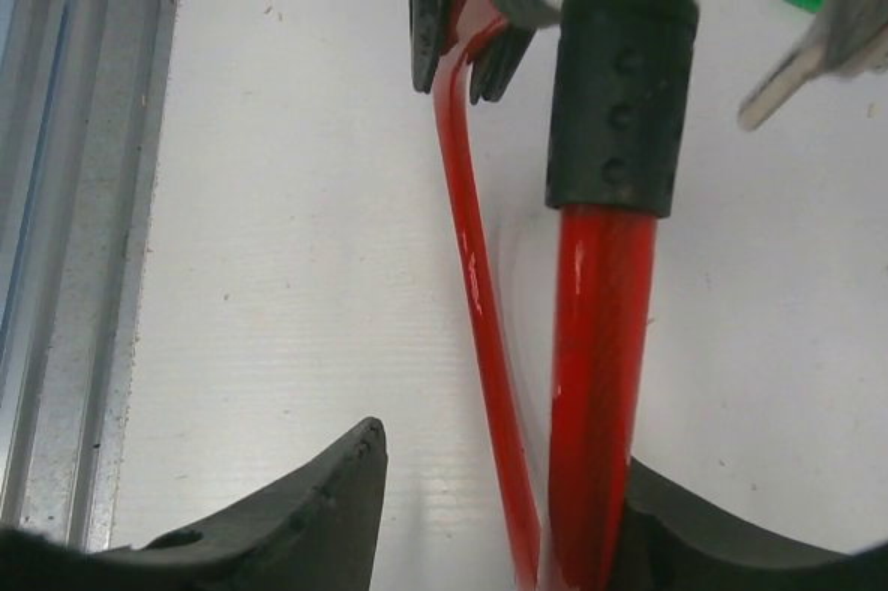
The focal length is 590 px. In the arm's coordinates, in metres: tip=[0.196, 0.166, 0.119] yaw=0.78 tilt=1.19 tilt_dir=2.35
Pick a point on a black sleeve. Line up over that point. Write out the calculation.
Black sleeve: at (618, 105)
Where the gripper would land: (475, 481)
Error right in the picture: about 0.015 m
Error up in the picture: about 0.020 m
Picture right, in the arm's axes = (cos(yaw), sin(yaw)) = (cos(0.78), sin(0.78)) = (0.711, 0.703)
Picture up, in the arm's axes = (-sin(yaw), cos(yaw)) = (-0.703, 0.711)
Move = error right * picture right + error up * picture up = 0.015 * (0.711, 0.703) + 0.020 * (-0.703, 0.711) = (-0.003, 0.025) m
Target = tip + move = (0.196, 0.166) + (-0.003, 0.025) = (0.193, 0.191) m
Distance to move = sqrt((-0.003)^2 + 0.025^2) = 0.025 m
Lined up before the move (within 0.02 m)? 0.025 >= 0.02, so no
